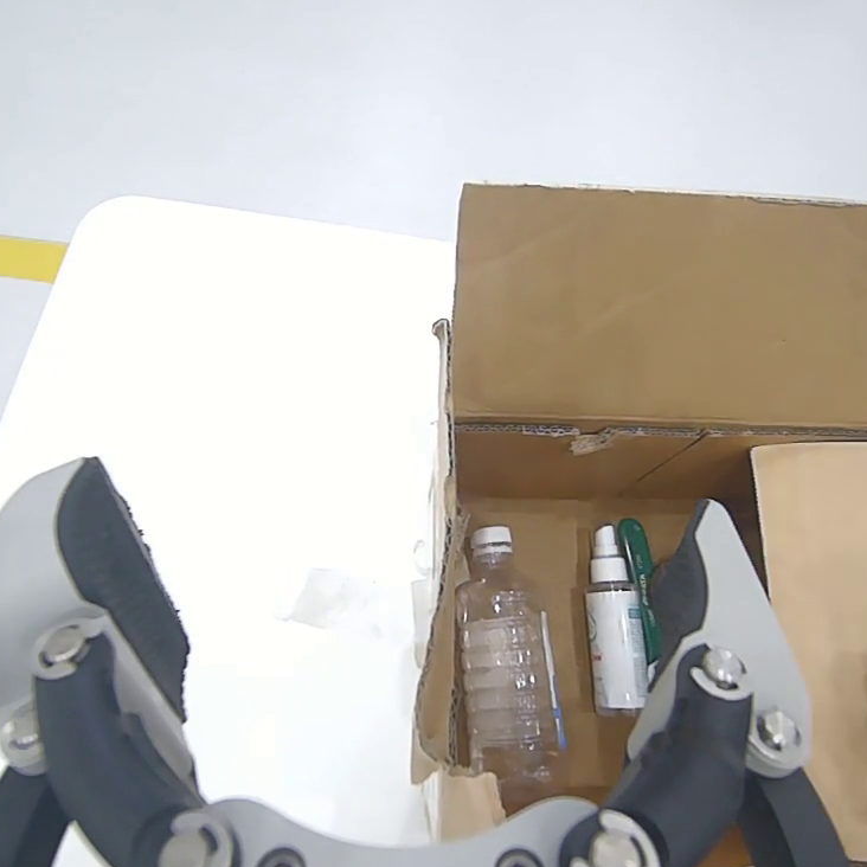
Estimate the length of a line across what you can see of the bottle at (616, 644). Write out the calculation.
True span ≈ 13.7 cm
Endpoints: (603, 525), (624, 712)
Span in pixels = sqrt((624 - 603)^2 + (712 - 525)^2) = 188 px
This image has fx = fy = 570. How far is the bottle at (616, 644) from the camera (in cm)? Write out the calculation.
Distance from the camera = focal length * true span / span in pixels = 570 * 13.7 / 188 = 41.5 cm
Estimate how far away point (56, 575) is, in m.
0.084
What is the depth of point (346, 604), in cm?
44.8
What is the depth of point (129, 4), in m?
1.390
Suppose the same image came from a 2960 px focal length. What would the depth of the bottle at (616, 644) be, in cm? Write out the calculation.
Distance from the camera = focal length * true span / span in pixels = 2960 * 13.7 / 188 = 215.7 cm
